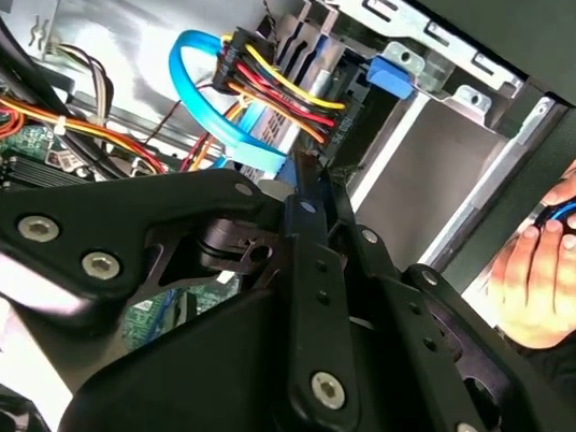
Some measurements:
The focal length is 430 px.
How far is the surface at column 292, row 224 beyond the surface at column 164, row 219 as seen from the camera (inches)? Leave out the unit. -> 0.9
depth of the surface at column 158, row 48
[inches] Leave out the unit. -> 11.2
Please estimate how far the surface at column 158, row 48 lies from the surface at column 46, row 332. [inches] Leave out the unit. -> 10.3
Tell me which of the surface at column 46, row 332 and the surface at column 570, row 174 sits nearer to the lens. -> surface at column 46, row 332
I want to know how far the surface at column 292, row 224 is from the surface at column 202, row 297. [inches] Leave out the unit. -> 11.1
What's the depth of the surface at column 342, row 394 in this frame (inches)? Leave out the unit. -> 2.5
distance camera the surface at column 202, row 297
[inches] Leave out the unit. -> 14.7
